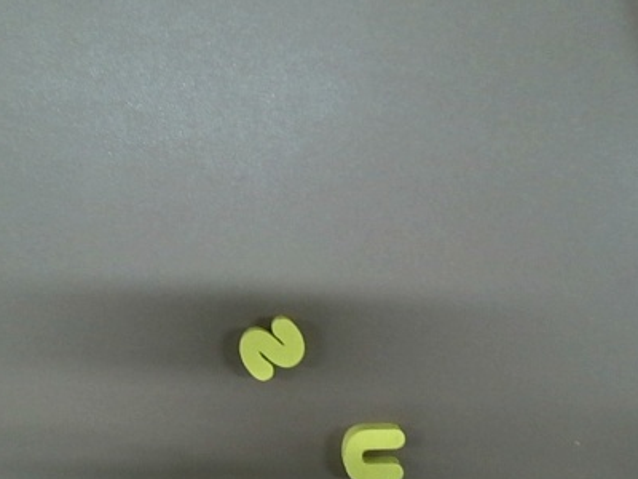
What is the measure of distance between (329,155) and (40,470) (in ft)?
0.550

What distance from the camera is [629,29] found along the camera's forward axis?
0.251 meters

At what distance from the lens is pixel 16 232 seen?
22.3 cm

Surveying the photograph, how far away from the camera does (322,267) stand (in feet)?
0.790

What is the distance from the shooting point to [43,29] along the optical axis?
8.69 inches

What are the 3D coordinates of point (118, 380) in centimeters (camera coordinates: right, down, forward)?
(-7.8, 5.5, 23.2)

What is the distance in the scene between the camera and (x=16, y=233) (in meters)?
0.223

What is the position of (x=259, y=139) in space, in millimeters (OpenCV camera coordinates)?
(-23, -37, 234)

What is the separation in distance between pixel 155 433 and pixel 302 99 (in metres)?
0.141

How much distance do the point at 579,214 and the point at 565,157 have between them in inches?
0.92

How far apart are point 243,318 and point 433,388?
82 mm

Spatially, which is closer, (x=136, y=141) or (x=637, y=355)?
(x=136, y=141)

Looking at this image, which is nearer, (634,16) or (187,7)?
(187,7)

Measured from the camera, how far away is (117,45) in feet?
0.737

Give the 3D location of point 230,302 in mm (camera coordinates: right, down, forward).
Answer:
(-34, 25, 236)

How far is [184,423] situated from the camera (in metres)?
0.237

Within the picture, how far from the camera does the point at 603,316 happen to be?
0.258 meters

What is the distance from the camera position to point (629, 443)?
264mm

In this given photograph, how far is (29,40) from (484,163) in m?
0.174

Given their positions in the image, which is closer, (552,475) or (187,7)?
(187,7)

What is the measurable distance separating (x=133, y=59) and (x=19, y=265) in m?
0.087
